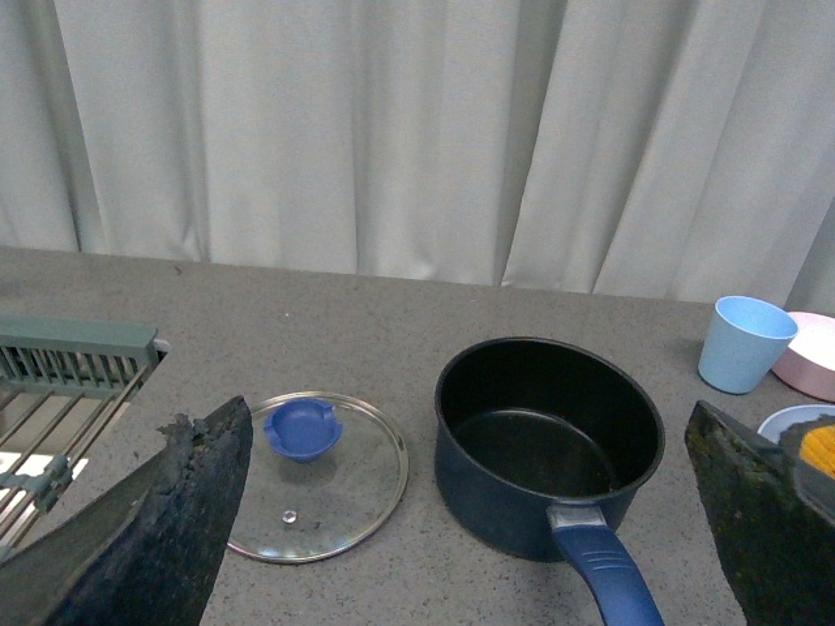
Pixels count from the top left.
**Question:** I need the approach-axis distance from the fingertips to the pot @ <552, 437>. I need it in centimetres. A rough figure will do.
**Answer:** about 28 centimetres

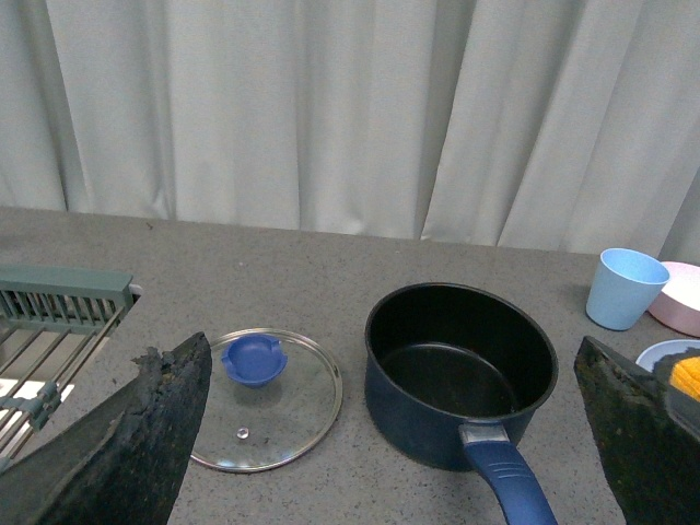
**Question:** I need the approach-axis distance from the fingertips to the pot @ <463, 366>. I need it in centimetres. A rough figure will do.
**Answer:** about 28 centimetres

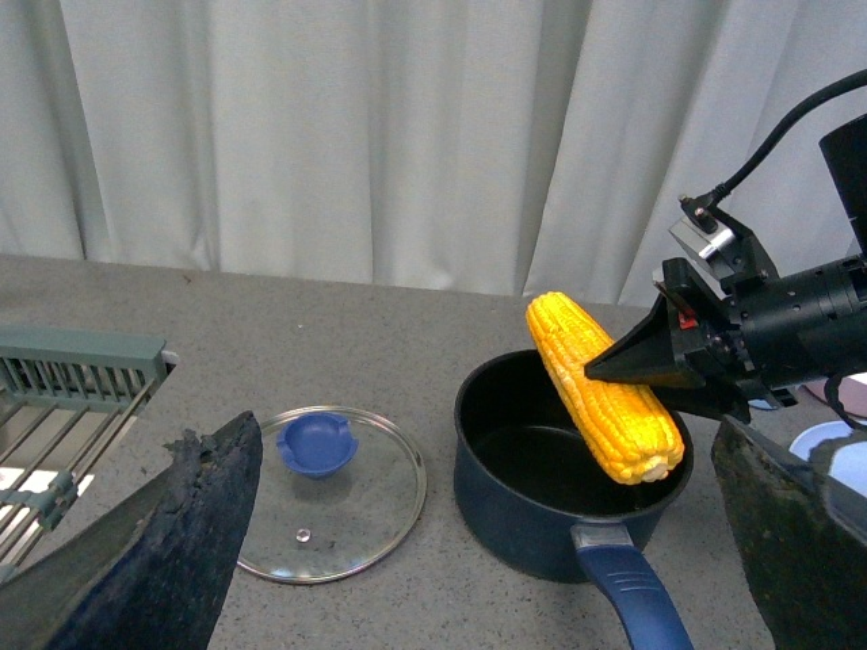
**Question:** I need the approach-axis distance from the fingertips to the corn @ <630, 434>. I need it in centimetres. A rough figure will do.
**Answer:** about 15 centimetres

